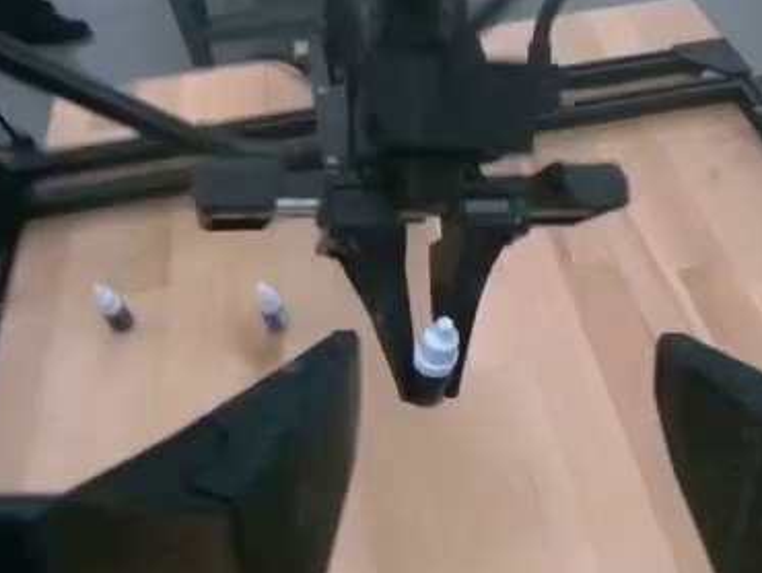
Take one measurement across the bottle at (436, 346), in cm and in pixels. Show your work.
Actual size ~ 2.4 cm
Endpoints: (436, 320), (436, 378)
Size in pixels = 378 - 320 = 58 px
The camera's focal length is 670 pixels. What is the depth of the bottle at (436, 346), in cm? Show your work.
Distance from the camera = focal length * actual size / size in pixels = 670 * 2.4 / 58 = 27.7 cm
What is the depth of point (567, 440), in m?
0.475
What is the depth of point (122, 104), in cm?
55.5
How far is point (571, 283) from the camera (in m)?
0.558
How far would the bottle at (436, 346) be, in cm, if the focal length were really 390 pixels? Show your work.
Distance from the camera = focal length * actual size / size in pixels = 390 * 2.4 / 58 = 16.1 cm
